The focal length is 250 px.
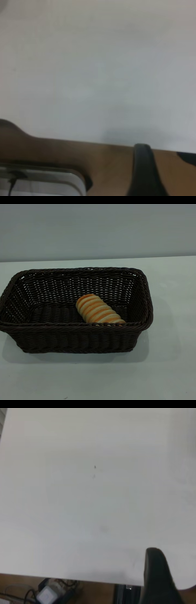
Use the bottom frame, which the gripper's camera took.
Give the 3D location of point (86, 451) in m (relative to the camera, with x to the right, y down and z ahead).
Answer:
(-0.025, -0.116, 0.536)

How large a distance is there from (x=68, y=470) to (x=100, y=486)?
76mm

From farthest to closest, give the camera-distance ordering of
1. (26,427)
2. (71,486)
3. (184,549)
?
(26,427) > (71,486) > (184,549)

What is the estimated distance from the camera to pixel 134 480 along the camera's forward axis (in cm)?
51.1

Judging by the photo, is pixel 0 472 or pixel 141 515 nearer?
pixel 141 515

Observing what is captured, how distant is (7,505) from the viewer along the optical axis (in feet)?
1.699

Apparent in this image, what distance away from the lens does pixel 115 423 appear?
0.549 meters

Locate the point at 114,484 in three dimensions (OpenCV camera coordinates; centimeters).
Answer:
(3.4, -4.3, 51.2)

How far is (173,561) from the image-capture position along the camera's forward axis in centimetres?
46.2

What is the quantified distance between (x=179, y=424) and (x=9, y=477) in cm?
37.7

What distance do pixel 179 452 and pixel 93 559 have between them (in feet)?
0.924

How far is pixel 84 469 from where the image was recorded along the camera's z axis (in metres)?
0.526

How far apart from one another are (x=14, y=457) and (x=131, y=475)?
251 mm

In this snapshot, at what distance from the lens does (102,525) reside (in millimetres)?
491

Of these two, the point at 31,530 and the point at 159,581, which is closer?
the point at 159,581

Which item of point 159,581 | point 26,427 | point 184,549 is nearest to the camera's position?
point 159,581

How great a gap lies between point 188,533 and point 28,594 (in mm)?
1080

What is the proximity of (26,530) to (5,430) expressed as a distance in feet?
0.765

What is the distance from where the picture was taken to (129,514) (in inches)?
19.42

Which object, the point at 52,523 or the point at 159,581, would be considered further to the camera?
the point at 52,523

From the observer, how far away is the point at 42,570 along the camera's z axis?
1.564 feet

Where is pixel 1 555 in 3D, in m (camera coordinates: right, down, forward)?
(-0.185, 0.095, 0.491)

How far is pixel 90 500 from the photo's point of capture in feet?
1.663
